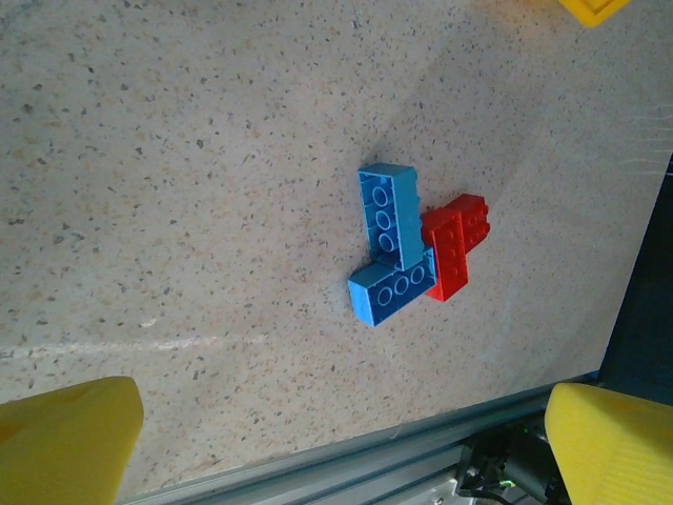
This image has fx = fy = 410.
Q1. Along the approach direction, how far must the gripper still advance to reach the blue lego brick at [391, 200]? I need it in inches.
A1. 6.8 inches

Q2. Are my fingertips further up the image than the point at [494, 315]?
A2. no

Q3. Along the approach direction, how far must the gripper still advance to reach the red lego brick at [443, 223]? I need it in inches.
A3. 7.9 inches

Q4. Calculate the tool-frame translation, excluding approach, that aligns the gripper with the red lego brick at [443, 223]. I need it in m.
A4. right 0.070 metres, then down 0.041 metres

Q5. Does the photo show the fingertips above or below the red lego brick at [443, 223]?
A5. below

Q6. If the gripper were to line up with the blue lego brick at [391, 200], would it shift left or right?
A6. right

